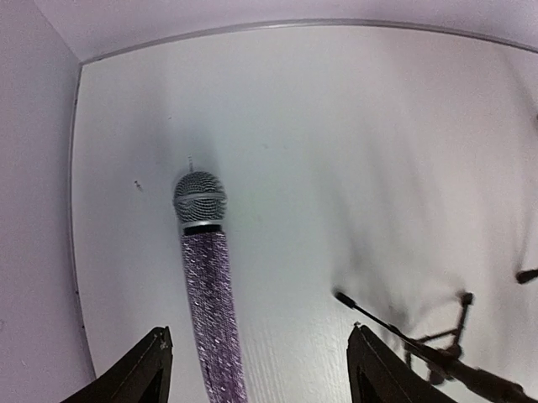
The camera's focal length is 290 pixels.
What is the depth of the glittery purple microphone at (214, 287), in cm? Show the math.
True size ≈ 3.9 cm
Edges: (187, 290), (230, 286)
Apparent size = sqrt((230 - 187)^2 + (290 - 286)^2) = 43 px
Depth = focal length * true size / apparent size = 290 * 3.9 / 43 = 26.3 cm
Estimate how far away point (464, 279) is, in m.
0.28
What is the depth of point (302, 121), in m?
0.31
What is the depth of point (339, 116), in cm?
31.3
